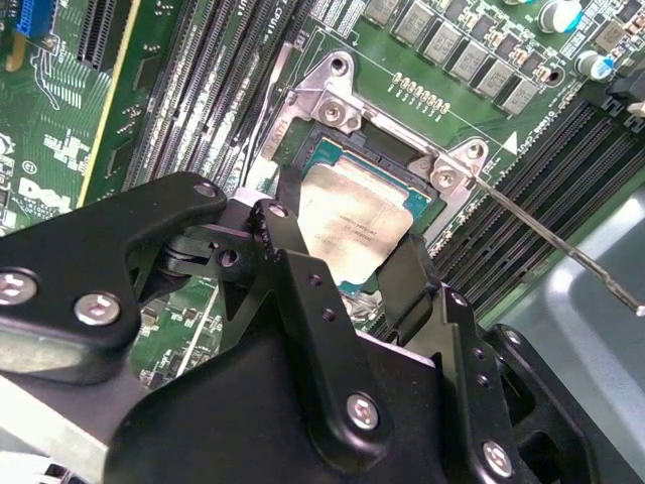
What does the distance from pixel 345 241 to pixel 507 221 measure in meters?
0.06

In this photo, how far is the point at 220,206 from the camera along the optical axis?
107 millimetres

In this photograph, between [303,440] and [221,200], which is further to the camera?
[221,200]

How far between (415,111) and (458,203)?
39 millimetres

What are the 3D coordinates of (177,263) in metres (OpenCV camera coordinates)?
(-0.036, 0.006, 0.101)

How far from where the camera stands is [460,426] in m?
0.07

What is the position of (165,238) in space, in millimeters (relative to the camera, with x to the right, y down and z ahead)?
(-35, 0, 90)

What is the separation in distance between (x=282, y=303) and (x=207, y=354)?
13.2 centimetres

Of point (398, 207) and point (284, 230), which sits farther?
point (398, 207)

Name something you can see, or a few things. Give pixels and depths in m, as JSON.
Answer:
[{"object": "cpu", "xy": [355, 224], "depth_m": 0.149}, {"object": "dark socket", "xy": [366, 153], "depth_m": 0.140}]

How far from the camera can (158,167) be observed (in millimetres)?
145

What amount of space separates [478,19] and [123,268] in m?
0.12

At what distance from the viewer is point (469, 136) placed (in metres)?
0.14

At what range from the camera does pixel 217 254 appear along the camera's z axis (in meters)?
0.11

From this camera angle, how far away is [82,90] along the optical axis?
5.24 inches

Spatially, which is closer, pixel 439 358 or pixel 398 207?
pixel 439 358

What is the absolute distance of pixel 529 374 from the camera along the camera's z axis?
104mm

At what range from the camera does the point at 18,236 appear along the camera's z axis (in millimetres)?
67
